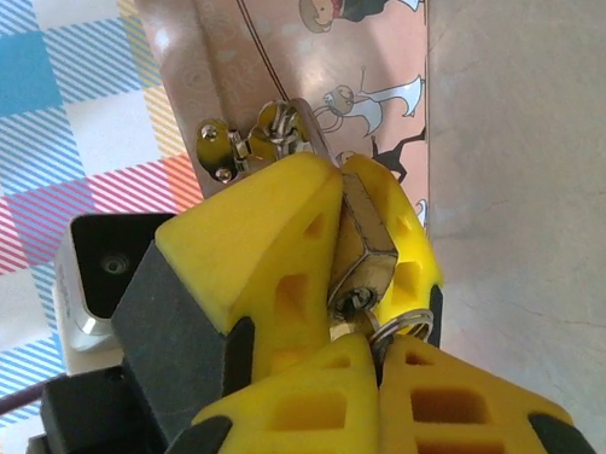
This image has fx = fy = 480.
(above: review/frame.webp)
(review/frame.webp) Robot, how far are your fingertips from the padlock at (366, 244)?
2 centimeters
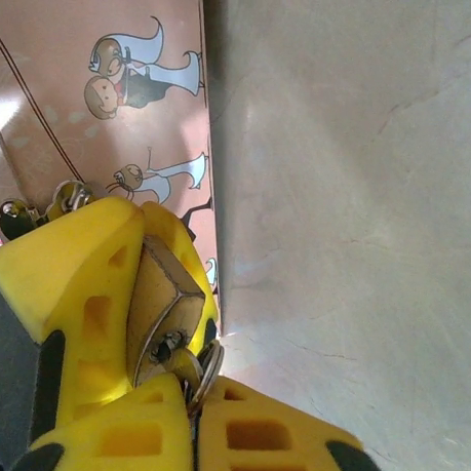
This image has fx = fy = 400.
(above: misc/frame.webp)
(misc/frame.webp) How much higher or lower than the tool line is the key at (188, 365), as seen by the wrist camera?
Up: 1 centimeter
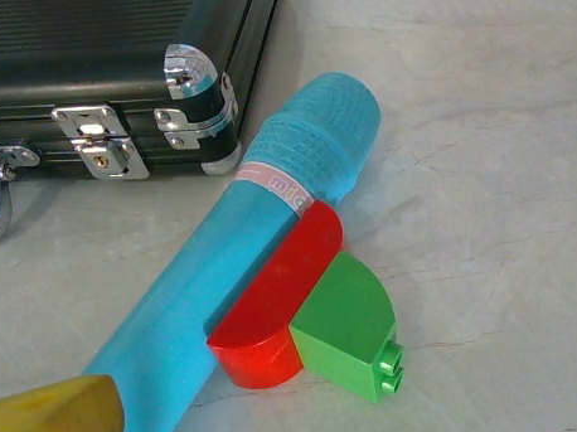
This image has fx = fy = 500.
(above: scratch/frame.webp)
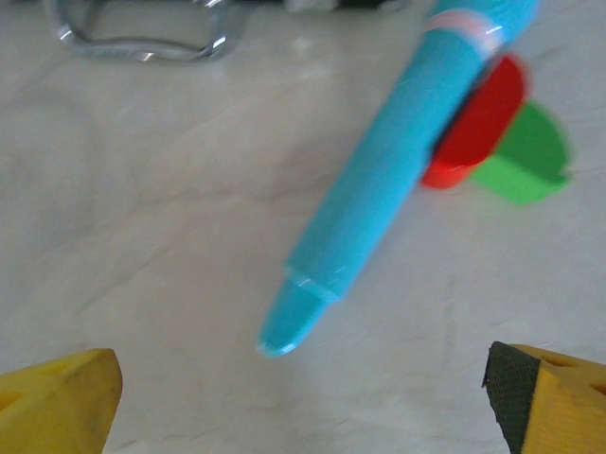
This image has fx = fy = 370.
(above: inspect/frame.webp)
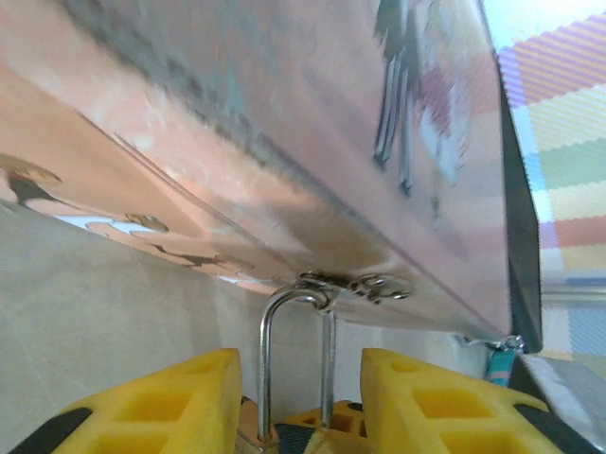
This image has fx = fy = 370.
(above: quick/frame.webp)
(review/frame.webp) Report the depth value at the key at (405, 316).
11 centimeters
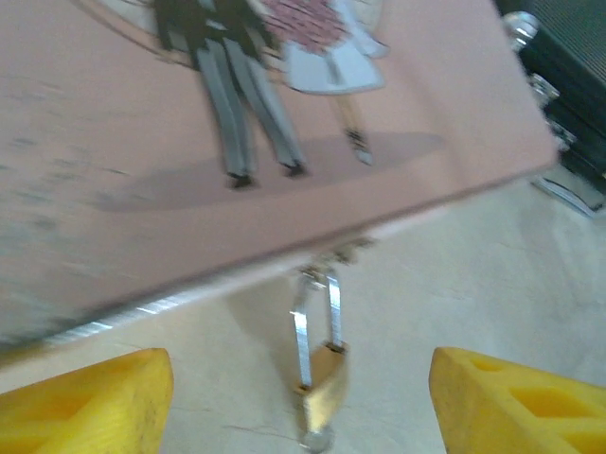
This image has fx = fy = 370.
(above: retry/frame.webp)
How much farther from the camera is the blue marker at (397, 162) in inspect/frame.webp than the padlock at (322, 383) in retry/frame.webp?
2 centimeters
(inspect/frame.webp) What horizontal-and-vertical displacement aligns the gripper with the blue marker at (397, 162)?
Right: 4 centimeters, up: 3 centimeters
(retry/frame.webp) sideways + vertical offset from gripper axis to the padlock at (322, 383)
Right: 1 centimeter, down: 4 centimeters
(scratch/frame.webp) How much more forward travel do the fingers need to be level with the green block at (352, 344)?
4 centimeters
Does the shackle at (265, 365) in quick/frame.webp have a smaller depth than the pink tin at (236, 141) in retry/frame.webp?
No
